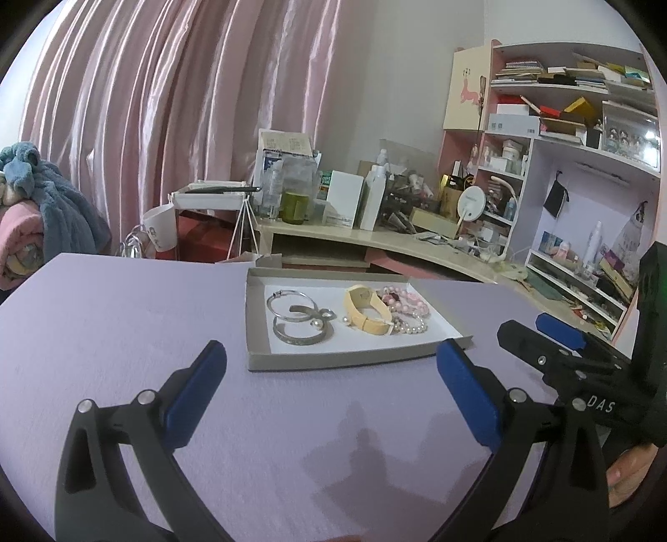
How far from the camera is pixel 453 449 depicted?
0.569ft

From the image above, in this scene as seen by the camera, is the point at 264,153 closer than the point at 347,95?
Yes

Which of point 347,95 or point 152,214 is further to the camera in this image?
point 347,95

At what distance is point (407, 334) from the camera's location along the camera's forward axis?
33.8cm

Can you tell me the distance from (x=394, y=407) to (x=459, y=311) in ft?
0.930

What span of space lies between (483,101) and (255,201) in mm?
1137

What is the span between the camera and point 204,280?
36.6cm

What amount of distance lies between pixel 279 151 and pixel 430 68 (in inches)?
39.05

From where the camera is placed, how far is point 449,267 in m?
0.774

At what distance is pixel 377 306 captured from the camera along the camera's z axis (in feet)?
1.193

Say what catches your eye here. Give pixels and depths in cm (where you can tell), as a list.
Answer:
- shallow grey tray [333,360]: 25.0 cm
- cream yellow watch [367,310]
- white pearl bracelet [406,329]

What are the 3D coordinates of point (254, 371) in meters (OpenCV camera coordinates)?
(-0.077, 0.098, 0.231)

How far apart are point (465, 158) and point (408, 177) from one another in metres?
0.478

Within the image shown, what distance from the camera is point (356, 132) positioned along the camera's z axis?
3.433 ft

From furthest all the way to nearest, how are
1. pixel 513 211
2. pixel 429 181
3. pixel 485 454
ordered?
pixel 429 181 → pixel 513 211 → pixel 485 454

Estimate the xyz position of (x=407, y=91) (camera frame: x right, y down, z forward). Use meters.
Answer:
(0.375, -0.905, 1.009)

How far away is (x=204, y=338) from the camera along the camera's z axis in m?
0.255

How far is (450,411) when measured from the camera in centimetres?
21.8
